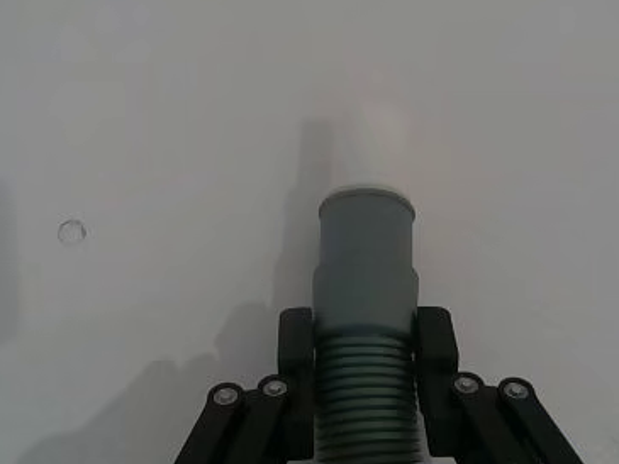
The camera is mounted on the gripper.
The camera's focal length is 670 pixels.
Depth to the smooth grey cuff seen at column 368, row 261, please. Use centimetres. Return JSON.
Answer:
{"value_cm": 16.4}
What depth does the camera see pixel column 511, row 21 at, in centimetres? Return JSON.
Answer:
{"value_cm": 19.5}
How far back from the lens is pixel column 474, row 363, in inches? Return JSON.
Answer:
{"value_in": 6.2}
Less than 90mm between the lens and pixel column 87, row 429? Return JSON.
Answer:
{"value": false}
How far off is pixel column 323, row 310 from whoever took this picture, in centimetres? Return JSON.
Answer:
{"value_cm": 16.2}
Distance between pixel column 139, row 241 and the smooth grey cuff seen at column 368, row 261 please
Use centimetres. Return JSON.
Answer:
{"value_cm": 5.5}
